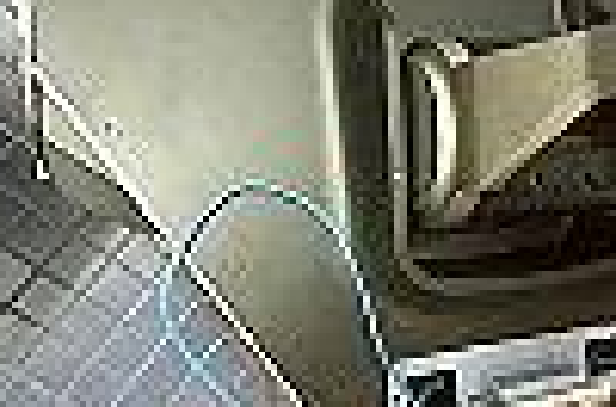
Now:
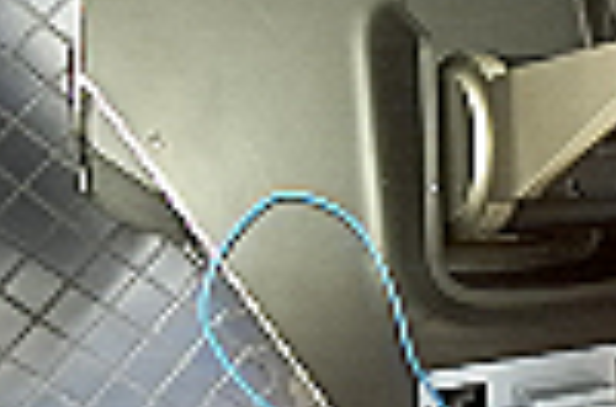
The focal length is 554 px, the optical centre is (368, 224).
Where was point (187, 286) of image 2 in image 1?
[161, 273]
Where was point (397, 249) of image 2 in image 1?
[364, 239]
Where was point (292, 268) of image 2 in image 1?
[257, 260]
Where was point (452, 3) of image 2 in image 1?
out of view
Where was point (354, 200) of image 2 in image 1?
[318, 188]
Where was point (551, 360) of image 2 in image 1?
[519, 346]
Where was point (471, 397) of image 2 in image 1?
[440, 385]
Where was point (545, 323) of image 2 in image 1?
[513, 309]
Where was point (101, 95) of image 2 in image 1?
[51, 83]
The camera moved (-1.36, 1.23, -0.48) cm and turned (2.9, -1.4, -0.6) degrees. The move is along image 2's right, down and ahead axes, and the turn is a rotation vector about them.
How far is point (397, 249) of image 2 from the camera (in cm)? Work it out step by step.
Same point in image 1: (364, 239)
Lens distortion: small
With the camera's turn undone = (364, 239) rotated by (-2.9, 1.4, 0.6) degrees = (377, 267)
Disparity in x = 377 - 397 = -20 px
Pixels from centre = 377 - 368 = 9 px
Depth = (focal length * move right - pixels from centre * move ahead) / disparity = (554 * (-1.36) - 9 * (-0.48)) / (-20) = (-753.44 - (-4.32)) / (-20) = -749.12 / (-20) = 37.5 cm
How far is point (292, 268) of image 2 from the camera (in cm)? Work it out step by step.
Same point in image 1: (257, 260)
Lens distortion: small
With the camera's turn undone = (257, 260) rotated by (-2.9, 1.4, 0.6) degrees = (270, 287)
Disparity in x = 270 - 292 = -22 px
Pixels from centre = 270 - 368 = -98 px
Depth = (focal length * move right - pixels from centre * move ahead) / disparity = (554 * (-1.36) - (-98) * (-0.48)) / (-22) = (-753.44 - 47.04) / (-22) = -800.48 / (-22) = 36.4 cm
